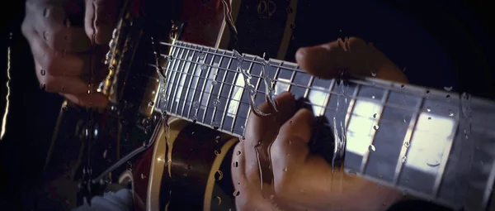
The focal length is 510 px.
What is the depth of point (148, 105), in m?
0.346
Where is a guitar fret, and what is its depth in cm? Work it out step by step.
Location: (407, 143)
Endpoints: (393, 184), (421, 98)
Span in the image = √((421 − 393)² + (184 − 98)²) = 90 px
Actual span ≈ 4.6 cm
Distance = focal length × actual span ÷ span in the image = 510 × 4.6 ÷ 90 = 26.1 cm
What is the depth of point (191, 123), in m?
0.330
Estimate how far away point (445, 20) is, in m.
0.263
